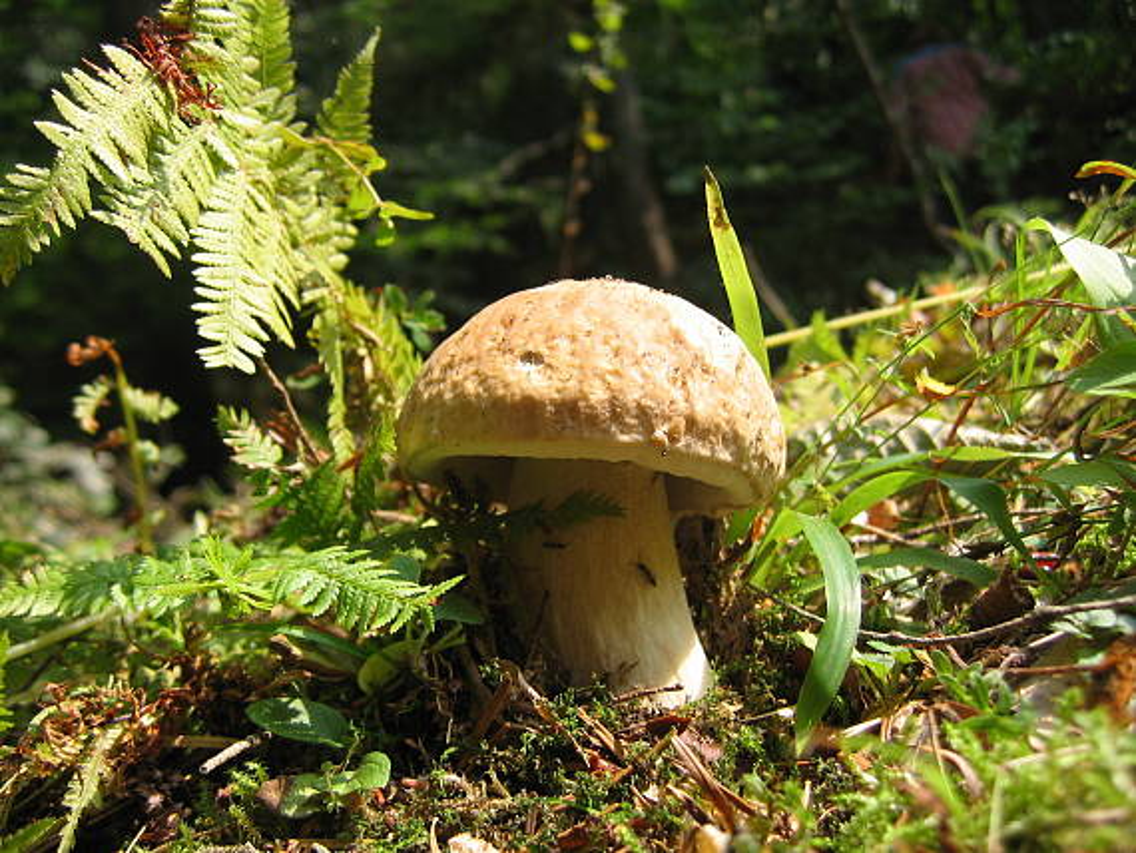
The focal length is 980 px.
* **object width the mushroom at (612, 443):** 10.6 centimeters
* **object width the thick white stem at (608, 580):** 4.5 centimeters
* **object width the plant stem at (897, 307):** 0.3 centimeters
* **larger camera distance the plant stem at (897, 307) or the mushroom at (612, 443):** the plant stem
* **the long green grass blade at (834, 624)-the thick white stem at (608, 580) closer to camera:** the long green grass blade
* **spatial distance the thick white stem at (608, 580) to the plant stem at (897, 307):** 15.6 centimeters
